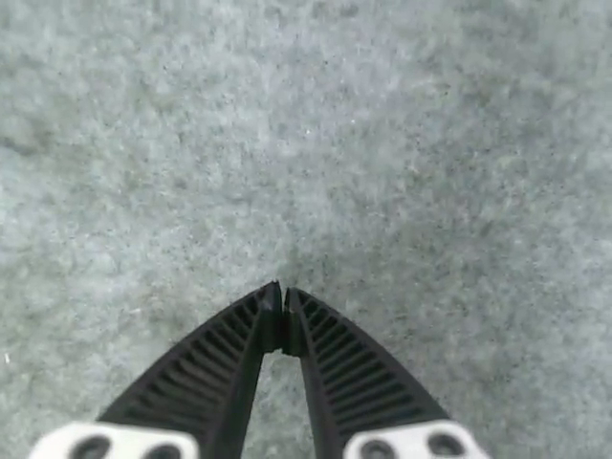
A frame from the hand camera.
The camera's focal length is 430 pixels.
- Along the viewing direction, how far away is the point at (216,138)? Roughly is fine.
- The range from the camera to the point at (216,138) is 14cm.
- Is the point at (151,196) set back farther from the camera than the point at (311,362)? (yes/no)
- yes
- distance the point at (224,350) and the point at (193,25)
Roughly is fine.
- The point at (224,350) and the point at (193,25) are 10cm apart.
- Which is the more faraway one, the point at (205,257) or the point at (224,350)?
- Of the point at (205,257) and the point at (224,350), the one with the larger depth is the point at (205,257).
